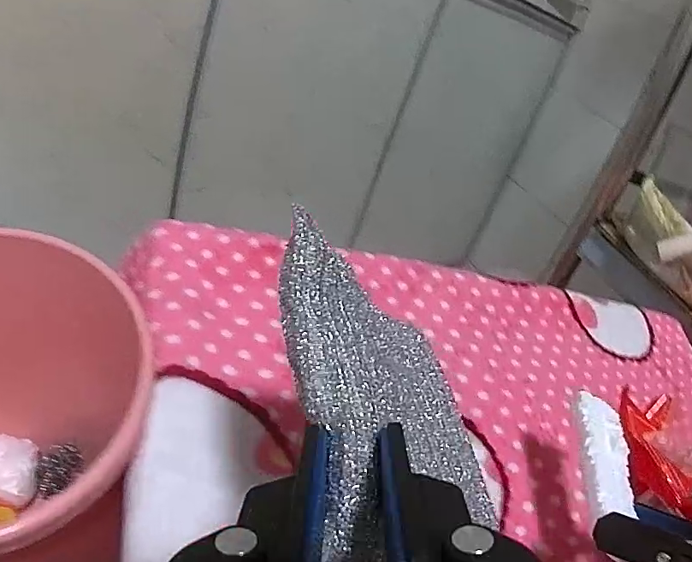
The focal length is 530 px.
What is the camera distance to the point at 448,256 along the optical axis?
51.85 inches

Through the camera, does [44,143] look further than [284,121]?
No

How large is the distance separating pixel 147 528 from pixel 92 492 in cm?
2.7

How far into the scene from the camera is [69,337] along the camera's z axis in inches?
12.55

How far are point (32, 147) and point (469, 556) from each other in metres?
0.819

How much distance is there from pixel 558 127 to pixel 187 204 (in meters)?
0.806

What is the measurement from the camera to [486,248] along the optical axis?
1303mm

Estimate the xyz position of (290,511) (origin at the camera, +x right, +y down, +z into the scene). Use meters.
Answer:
(-0.010, 0.041, 0.088)

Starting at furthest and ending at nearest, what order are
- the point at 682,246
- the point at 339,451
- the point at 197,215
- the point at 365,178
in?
the point at 365,178
the point at 197,215
the point at 682,246
the point at 339,451

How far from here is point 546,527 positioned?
0.254m

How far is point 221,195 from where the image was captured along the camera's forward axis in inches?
35.60

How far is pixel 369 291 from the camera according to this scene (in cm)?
36.9

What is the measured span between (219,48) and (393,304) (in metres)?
0.564

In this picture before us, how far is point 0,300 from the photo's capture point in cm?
30.9

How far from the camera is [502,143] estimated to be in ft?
3.748

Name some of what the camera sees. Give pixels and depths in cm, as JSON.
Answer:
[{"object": "pink-dotted bench", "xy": [531, 328], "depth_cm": 40.7}, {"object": "silver glittery scouring cloth", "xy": [360, 345], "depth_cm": 14.8}]

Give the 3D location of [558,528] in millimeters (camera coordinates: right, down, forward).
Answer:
(119, 138, 256)

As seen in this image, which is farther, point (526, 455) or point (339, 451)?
point (526, 455)
